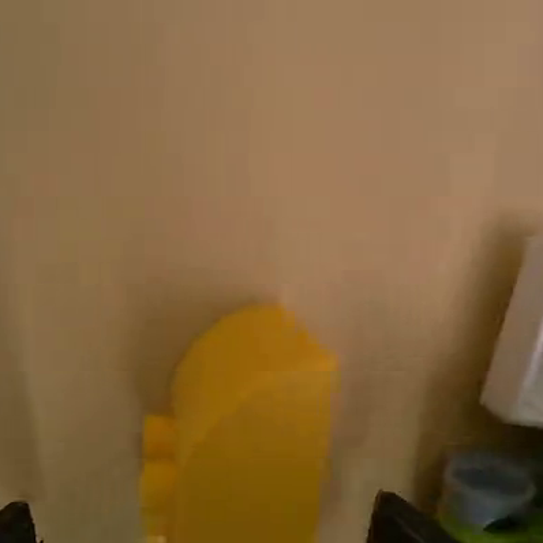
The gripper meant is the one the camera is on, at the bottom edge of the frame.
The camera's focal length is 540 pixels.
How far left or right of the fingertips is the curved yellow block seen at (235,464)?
It comes to 0.4 cm right.
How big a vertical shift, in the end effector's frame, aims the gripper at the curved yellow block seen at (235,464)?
That's 2.7 cm up, gripper frame.
